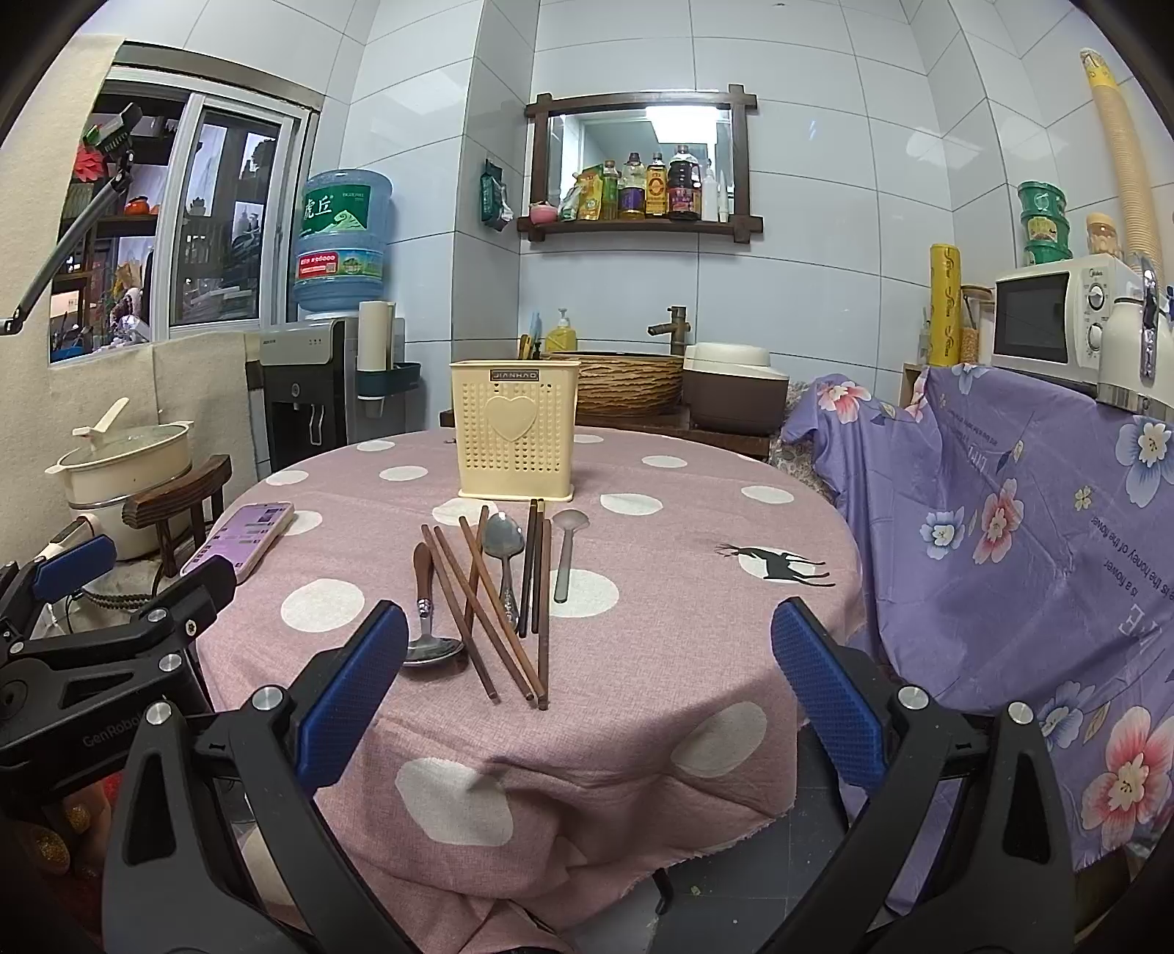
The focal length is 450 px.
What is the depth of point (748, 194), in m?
1.116
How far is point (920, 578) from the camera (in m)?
0.710
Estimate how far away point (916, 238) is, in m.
1.006
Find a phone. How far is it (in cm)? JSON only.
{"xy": [250, 531], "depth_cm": 35.3}
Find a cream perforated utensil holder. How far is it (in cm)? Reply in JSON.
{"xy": [511, 409], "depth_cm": 47.9}
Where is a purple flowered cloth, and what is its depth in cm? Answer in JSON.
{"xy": [963, 494], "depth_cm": 72.1}
